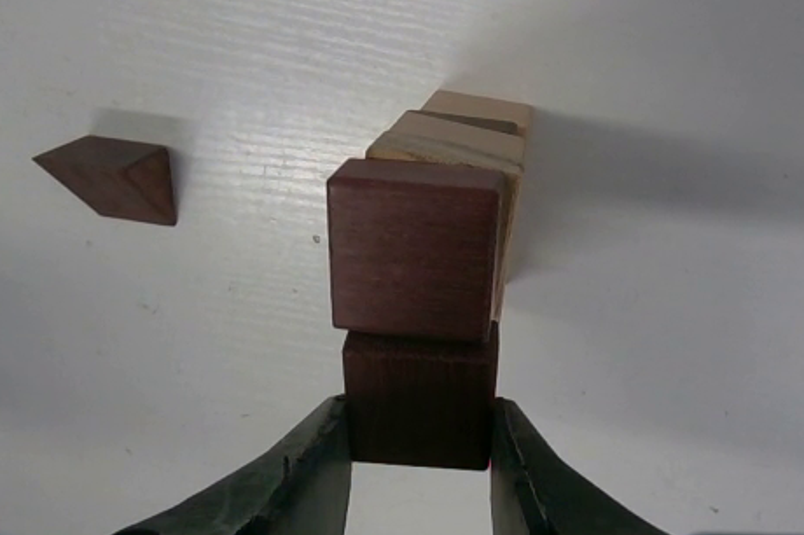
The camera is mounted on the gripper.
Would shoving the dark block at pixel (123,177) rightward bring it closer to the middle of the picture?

yes

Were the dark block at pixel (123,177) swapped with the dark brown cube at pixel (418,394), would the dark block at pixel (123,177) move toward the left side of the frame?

no

